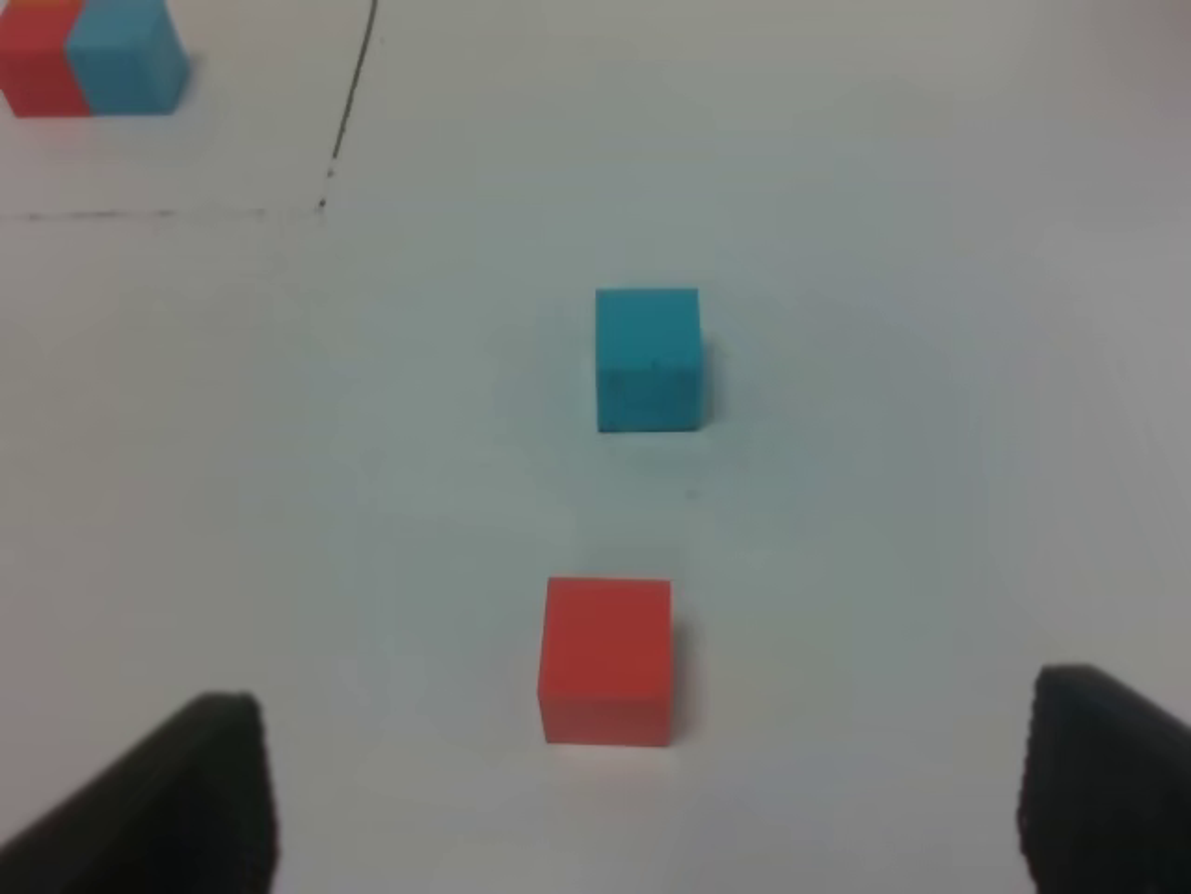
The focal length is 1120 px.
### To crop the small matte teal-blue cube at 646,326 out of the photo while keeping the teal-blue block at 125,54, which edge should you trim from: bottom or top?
bottom

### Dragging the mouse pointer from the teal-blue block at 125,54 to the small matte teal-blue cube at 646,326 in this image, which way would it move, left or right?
right

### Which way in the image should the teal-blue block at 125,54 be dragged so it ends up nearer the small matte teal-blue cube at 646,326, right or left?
right

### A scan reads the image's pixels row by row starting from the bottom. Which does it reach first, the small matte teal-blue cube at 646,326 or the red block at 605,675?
the red block

